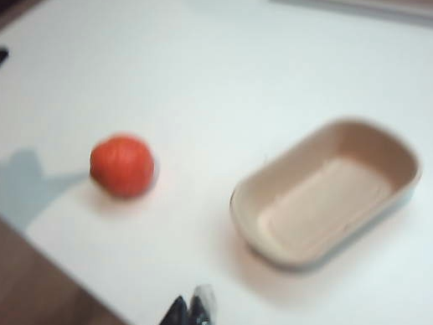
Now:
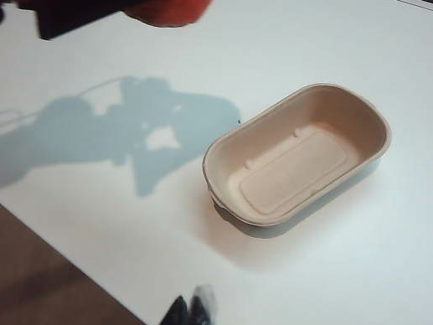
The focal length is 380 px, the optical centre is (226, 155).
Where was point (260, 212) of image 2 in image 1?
[292, 250]
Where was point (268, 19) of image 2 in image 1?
[290, 55]
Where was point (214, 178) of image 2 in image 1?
[242, 218]
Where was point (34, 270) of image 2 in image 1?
[77, 310]
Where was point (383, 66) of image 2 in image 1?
[410, 93]
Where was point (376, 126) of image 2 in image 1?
[406, 155]
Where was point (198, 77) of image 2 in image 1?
[223, 116]
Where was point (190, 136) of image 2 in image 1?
[218, 175]
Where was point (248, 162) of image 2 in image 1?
[276, 198]
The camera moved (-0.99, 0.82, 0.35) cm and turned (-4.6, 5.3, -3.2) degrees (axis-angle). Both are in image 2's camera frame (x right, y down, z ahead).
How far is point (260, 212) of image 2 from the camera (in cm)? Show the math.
Same point in image 1: (292, 250)
Lens distortion: small
Without the rotation = (292, 250) rotated by (4.6, -5.3, 3.2) degrees = (251, 220)
Shift in x = 251 - 260 = -9 px, too small to triangulate
Estimated depth ≈ 39.3 cm
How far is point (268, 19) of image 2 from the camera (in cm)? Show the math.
Same point in image 1: (290, 55)
Lens distortion: small
Without the rotation = (290, 55) rotated by (4.6, -5.3, 3.2) degrees = (262, 26)
Shift in y = 26 - 19 = 7 px, too small to triangulate
Estimated depth ≈ 56.6 cm
